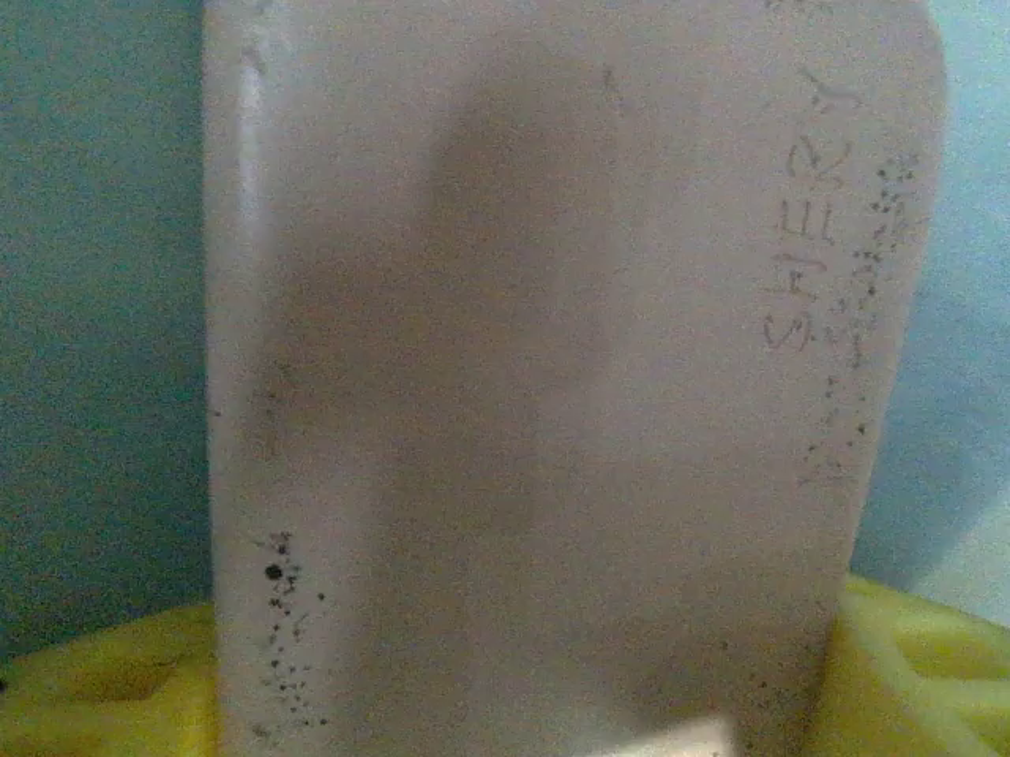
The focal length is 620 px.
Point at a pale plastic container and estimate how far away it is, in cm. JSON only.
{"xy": [537, 395], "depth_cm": 5.7}
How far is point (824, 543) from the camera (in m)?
0.067
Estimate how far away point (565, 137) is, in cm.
5.4
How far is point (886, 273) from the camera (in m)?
0.063
